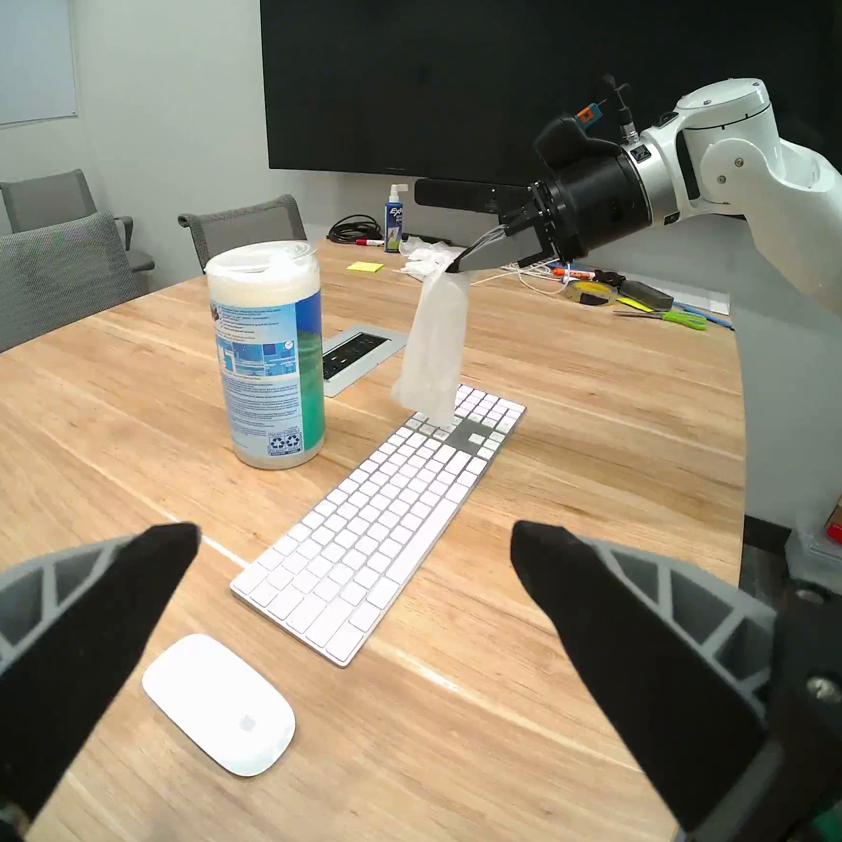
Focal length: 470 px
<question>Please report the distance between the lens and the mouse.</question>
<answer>roughly 27.6cm</answer>
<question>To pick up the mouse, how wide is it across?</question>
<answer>roughly 5.7cm</answer>
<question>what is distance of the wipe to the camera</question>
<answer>roughly 46.2cm</answer>
